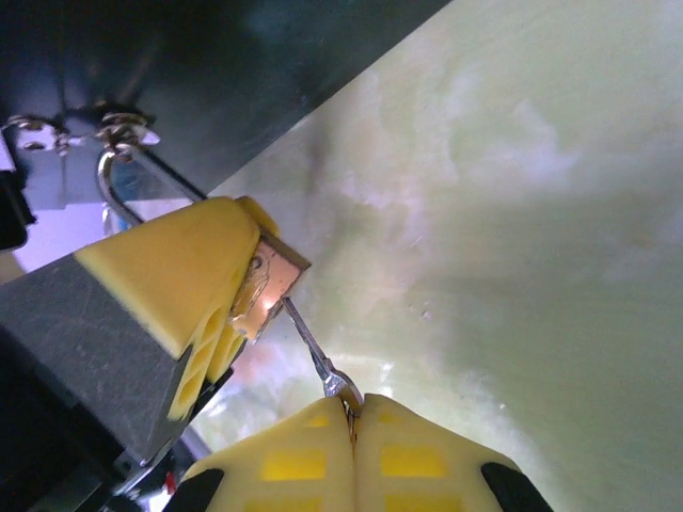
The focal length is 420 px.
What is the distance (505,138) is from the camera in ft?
0.27

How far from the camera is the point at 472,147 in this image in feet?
0.29

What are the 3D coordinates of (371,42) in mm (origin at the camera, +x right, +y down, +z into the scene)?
(7, -52, 101)

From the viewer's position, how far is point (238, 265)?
0.350ft

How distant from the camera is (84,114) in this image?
113 millimetres

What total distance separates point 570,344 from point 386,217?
0.06 m

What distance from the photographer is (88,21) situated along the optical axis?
7.7 cm

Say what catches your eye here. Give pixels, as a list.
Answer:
- thin grey key (311, 339)

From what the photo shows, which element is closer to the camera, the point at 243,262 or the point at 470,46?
the point at 470,46

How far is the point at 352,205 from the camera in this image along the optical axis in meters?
0.13

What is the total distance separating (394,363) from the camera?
0.397 ft

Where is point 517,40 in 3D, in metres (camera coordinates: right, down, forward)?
(0.033, -0.041, 0.078)

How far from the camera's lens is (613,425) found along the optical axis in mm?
73

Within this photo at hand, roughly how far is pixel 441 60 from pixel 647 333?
0.07m

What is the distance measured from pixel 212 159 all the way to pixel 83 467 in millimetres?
116

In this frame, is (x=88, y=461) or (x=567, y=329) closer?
(x=567, y=329)

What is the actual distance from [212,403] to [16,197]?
194 millimetres
